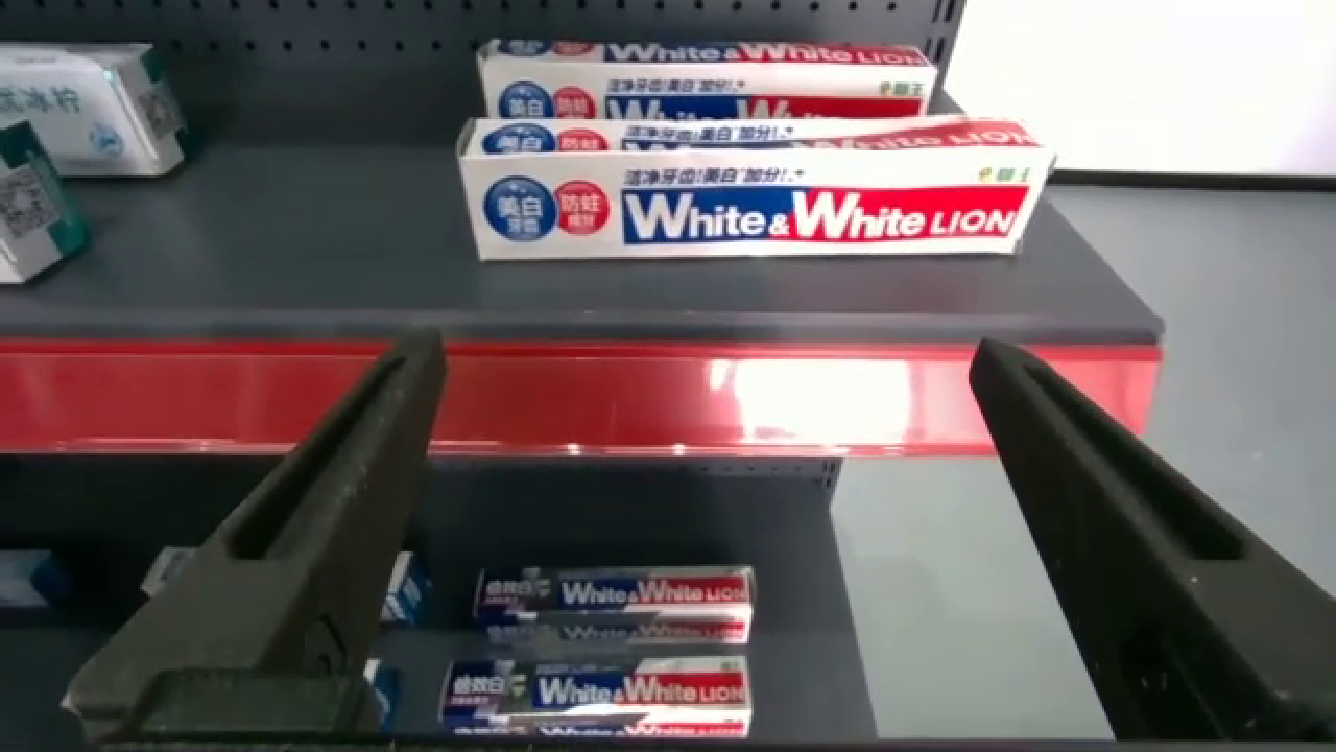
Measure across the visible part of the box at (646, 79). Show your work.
Physical size ~ 20.9 cm
Edges: (483, 79), (934, 79)
Apparent size = 934 - 483 = 451 px
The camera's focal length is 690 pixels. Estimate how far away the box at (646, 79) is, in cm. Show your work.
Depth = focal length * physical size / apparent size = 690 * 20.9 / 451 = 32.0 cm
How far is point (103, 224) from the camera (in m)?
0.291
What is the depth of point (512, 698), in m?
0.494
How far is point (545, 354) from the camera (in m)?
0.230
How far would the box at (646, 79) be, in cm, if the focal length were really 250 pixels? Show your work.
Depth = focal length * physical size / apparent size = 250 * 20.9 / 451 = 11.6 cm
